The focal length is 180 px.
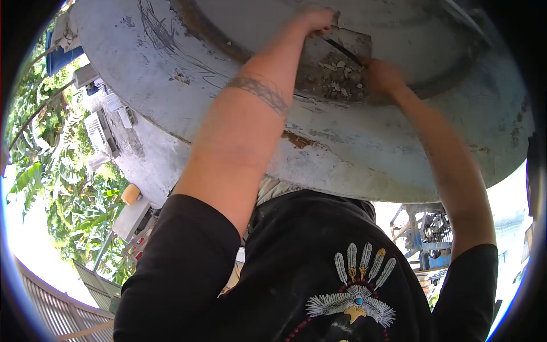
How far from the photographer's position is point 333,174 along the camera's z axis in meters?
0.290

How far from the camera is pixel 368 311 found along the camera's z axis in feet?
0.341

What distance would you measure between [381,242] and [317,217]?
12.3 centimetres

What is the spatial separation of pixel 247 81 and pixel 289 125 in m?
0.225

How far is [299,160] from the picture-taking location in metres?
0.300

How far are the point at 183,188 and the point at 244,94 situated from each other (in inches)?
4.37

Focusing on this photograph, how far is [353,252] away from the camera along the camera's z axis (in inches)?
6.45

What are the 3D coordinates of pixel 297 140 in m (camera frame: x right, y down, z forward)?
(0.053, -0.072, 0.345)

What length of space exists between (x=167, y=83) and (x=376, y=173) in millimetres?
460

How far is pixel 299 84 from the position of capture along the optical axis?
59.7 cm

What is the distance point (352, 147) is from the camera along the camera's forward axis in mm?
345

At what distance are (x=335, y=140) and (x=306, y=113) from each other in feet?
0.439

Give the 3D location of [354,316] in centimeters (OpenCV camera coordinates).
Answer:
(7.2, 12.1, 10.4)

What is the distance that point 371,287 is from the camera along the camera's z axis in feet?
0.426

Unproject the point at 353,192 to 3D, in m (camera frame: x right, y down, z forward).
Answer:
(0.135, 0.026, 0.268)

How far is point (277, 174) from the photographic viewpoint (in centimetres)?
27.3

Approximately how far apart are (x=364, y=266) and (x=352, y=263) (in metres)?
0.014

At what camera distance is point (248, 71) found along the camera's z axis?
0.562ft
